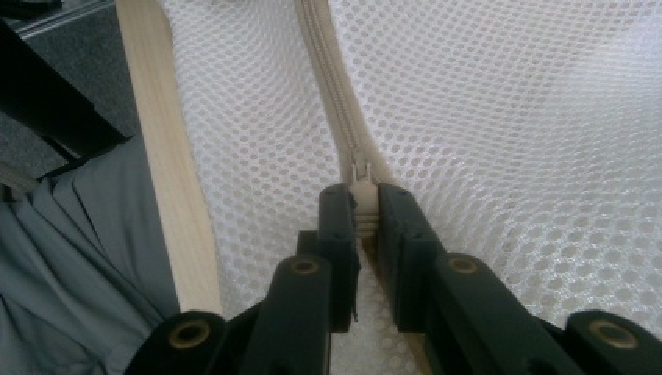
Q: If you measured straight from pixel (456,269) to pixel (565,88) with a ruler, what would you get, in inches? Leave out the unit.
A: 4.9
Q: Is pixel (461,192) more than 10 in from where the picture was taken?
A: no
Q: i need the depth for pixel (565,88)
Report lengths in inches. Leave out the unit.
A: 5.7
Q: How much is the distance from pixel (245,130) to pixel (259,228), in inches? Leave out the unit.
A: 1.5
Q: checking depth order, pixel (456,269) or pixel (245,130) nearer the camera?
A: pixel (456,269)
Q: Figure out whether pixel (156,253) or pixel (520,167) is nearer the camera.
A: pixel (520,167)
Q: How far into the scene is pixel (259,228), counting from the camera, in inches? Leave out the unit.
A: 4.2
